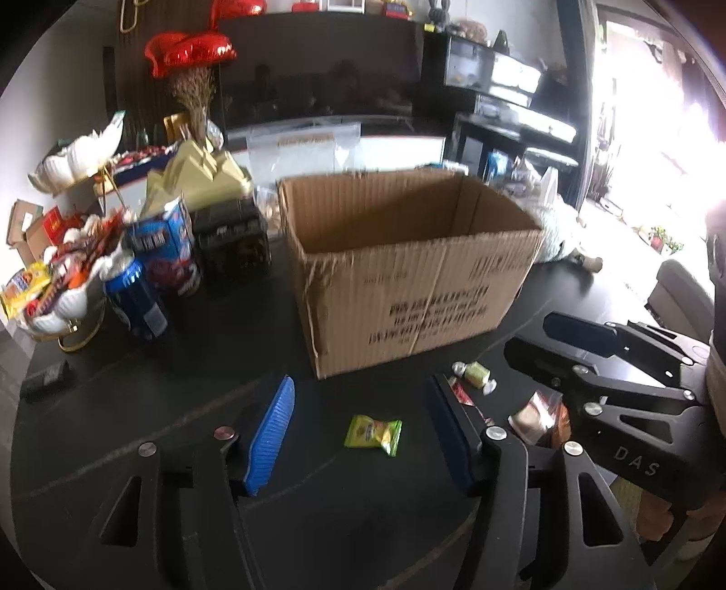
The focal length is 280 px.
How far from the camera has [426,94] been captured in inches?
53.38

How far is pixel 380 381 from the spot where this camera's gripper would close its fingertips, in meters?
0.152

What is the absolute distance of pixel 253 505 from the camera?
181 millimetres

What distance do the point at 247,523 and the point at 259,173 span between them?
490 mm

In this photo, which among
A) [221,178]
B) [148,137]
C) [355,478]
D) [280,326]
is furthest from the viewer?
[148,137]

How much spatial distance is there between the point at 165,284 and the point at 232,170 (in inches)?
8.32

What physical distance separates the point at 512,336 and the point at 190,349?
403 millimetres

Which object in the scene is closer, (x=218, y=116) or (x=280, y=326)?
(x=280, y=326)

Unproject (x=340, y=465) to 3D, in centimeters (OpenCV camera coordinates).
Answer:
(-1.6, 13.6, 21.4)

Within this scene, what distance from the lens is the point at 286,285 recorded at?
372mm

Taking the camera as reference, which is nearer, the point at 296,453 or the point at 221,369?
the point at 296,453

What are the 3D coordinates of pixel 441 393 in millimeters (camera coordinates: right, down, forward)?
(32, 33, 103)

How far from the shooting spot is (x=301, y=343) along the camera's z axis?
1.002 ft

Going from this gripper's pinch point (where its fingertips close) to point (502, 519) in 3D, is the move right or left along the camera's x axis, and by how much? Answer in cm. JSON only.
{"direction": "right", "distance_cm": 3.2}

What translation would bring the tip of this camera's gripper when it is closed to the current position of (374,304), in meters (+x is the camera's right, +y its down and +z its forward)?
(0.011, -0.038, 0.080)

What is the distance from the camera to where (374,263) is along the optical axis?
0.180 meters

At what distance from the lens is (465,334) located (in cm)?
30.3

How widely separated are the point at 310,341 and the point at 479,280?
0.524ft

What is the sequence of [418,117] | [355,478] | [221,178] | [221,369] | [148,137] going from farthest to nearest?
[418,117]
[148,137]
[221,178]
[221,369]
[355,478]

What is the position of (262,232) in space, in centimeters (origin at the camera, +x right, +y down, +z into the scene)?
(-13.7, -10.8, 36.9)

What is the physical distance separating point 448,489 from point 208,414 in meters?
0.239

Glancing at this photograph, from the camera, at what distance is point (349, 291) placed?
192mm

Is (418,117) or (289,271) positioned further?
(418,117)

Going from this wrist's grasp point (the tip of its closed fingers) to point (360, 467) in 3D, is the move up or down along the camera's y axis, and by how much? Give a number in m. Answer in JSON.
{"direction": "down", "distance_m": 0.103}

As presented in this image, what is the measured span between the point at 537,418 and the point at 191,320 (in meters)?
0.428

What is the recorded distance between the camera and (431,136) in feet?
4.354

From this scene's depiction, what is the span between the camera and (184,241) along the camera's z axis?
0.311 metres
